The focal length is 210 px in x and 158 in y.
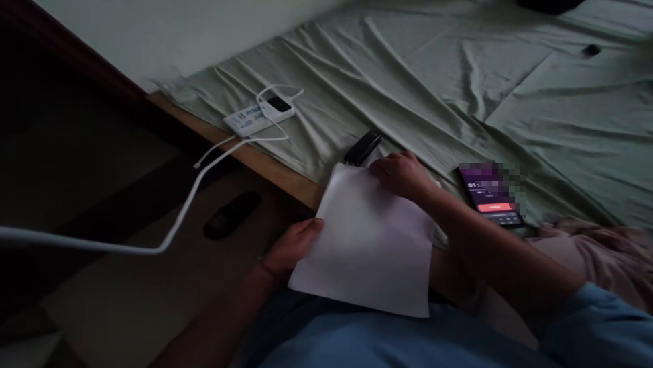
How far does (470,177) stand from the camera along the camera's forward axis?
0.40 meters

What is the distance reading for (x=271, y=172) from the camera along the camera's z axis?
1.442 feet

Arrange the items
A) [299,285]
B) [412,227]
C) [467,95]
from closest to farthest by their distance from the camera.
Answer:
[299,285], [412,227], [467,95]

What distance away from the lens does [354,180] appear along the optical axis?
1.289 ft

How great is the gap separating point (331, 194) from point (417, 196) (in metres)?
0.15

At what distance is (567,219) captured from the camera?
0.36 meters

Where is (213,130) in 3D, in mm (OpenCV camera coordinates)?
(-253, -157, 495)

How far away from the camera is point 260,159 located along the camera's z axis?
454mm

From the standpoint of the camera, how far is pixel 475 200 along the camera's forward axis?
1.257 feet

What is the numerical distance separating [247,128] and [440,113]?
45.0 cm

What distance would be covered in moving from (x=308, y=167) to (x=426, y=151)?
0.26 metres

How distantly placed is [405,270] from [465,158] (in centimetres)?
33.1

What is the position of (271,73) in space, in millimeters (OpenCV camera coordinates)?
(-144, -388, 581)

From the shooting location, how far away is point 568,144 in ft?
1.44

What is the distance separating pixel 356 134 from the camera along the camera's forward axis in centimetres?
47.3

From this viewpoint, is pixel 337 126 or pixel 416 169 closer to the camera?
pixel 416 169

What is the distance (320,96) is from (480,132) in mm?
394

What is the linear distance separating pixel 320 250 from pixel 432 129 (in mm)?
420

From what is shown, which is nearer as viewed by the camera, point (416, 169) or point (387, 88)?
point (416, 169)

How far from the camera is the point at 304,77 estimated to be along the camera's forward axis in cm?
56.4

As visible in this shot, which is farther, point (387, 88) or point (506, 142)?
point (387, 88)

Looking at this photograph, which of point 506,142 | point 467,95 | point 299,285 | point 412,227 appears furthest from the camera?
point 467,95

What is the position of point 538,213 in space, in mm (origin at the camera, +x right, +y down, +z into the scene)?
(407, 73, 375)
